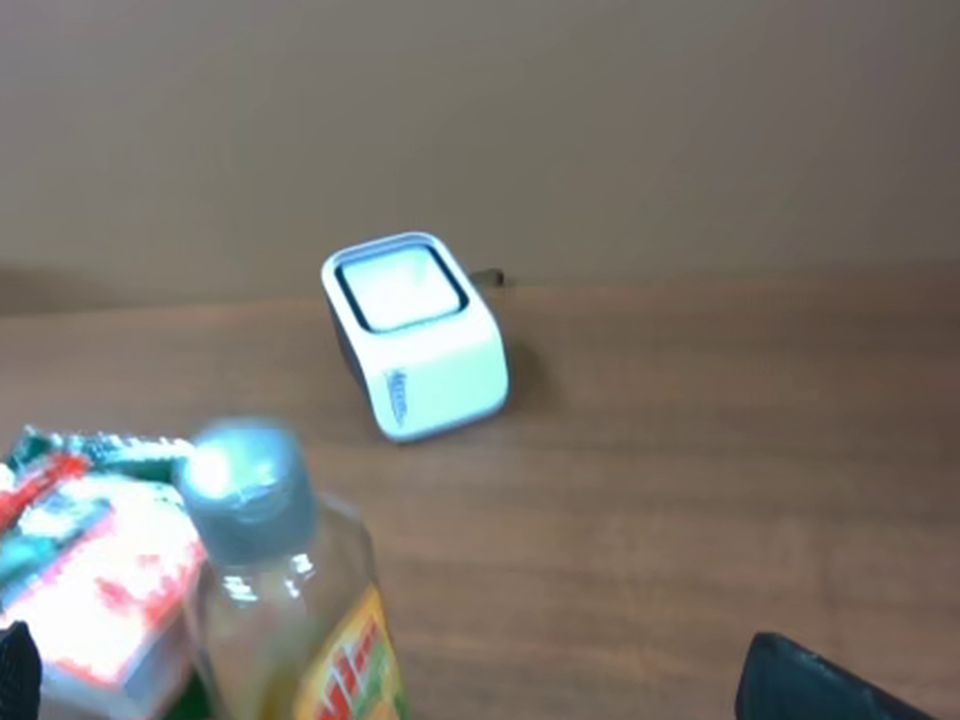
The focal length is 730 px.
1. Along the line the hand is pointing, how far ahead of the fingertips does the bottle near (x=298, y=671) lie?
Depth-wise, along the approach, the bottle near (x=298, y=671) lies in front of the fingers by 69mm.
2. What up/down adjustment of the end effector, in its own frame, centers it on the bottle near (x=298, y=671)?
For the arm to point straight at the bottle near (x=298, y=671), its up/down shift in the gripper's frame is 70mm down.
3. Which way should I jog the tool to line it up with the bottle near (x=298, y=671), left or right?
Relative to the end effector, the bottle near (x=298, y=671) falls on the left.
